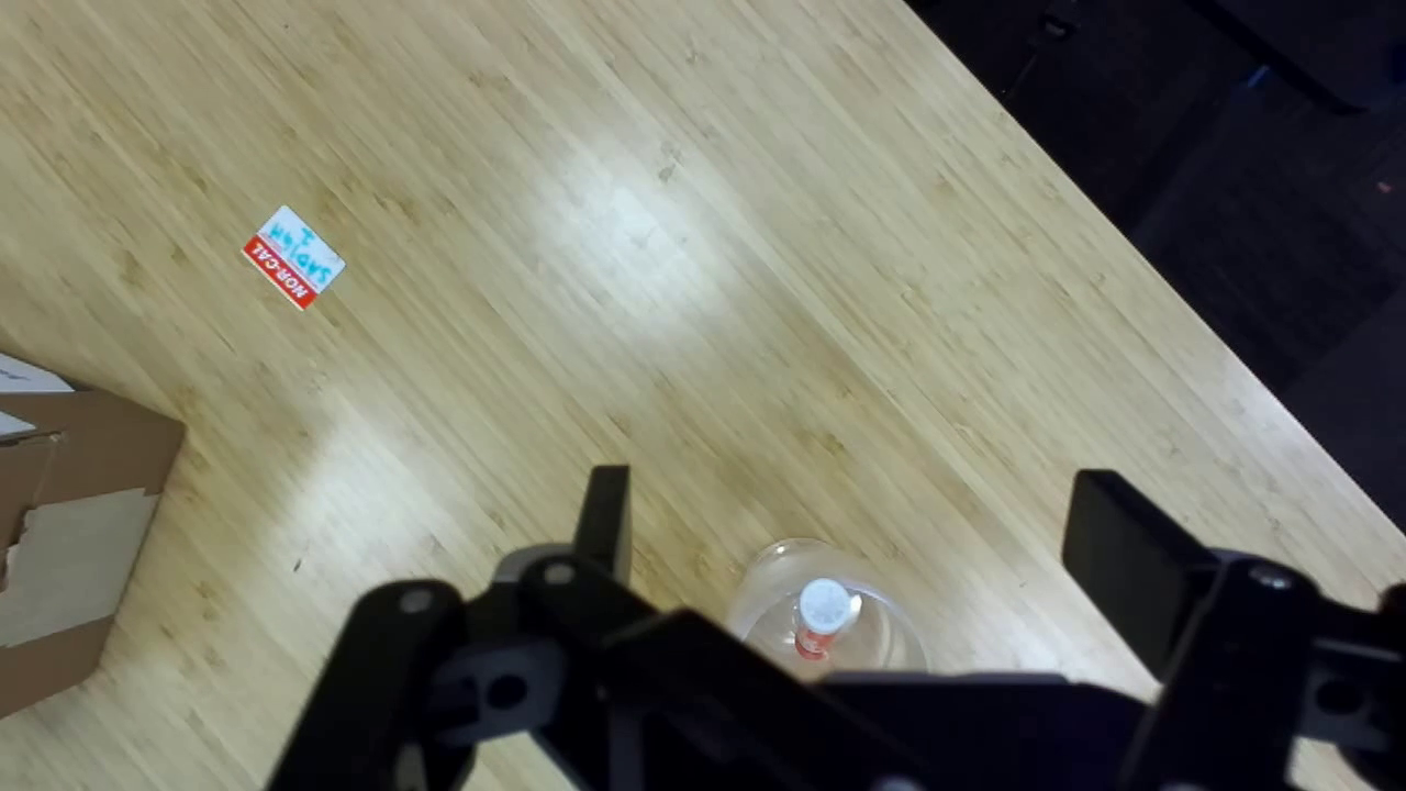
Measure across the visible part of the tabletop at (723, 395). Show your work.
Actual span ≈ 64.0 cm
Endpoints: (130, 395), (1272, 395)
Span in pixels = 1272 - 130 = 1142 px
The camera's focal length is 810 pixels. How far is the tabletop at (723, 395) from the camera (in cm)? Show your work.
Depth = focal length * actual span / span in pixels = 810 * 64.0 / 1142 = 45.4 cm
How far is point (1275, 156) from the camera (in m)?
1.190
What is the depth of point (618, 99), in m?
0.450
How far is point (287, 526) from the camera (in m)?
0.463
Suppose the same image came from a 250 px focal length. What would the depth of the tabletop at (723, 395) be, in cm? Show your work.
Depth = focal length * actual span / span in pixels = 250 * 64.0 / 1142 = 14.0 cm
